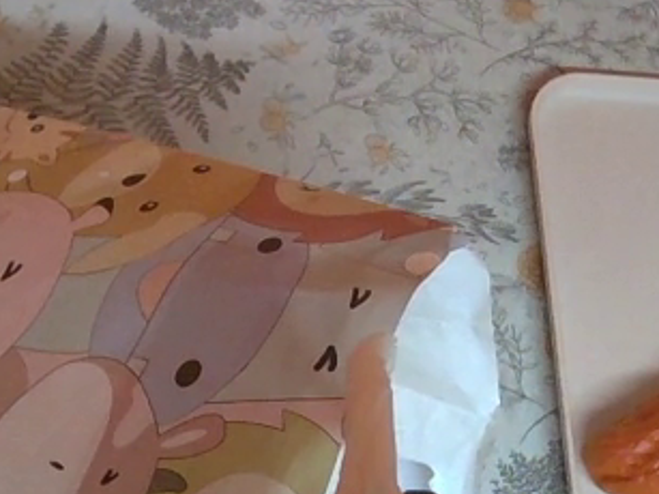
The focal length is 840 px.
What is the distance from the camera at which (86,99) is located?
430 mm

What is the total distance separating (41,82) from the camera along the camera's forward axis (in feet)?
1.413

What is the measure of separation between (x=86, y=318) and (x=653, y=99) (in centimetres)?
38.7

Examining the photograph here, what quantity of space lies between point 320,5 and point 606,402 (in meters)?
0.262

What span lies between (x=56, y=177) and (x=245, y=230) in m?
0.063

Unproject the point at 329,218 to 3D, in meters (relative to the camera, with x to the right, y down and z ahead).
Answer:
(0.000, -0.007, 0.193)

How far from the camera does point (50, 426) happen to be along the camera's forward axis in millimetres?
171

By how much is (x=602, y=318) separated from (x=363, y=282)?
0.911 ft

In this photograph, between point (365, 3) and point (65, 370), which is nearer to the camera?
point (65, 370)

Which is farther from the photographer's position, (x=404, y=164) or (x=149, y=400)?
(x=404, y=164)

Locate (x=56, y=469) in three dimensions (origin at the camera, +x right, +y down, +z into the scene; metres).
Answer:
(-0.053, 0.043, 0.165)

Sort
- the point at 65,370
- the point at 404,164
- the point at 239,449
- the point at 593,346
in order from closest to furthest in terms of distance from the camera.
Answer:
1. the point at 239,449
2. the point at 65,370
3. the point at 593,346
4. the point at 404,164

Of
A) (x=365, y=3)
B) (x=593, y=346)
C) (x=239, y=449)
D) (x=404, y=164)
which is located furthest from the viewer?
(x=365, y=3)

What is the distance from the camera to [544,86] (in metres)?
0.452

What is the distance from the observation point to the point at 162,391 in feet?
0.550

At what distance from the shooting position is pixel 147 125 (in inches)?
16.89

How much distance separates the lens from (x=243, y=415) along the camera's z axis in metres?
0.157

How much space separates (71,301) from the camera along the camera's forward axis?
0.190m

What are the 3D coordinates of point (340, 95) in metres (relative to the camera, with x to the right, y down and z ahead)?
(0.006, -0.081, 0.450)

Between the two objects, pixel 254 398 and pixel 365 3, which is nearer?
pixel 254 398

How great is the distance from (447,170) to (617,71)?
4.79 inches

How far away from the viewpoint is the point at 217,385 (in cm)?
16.4
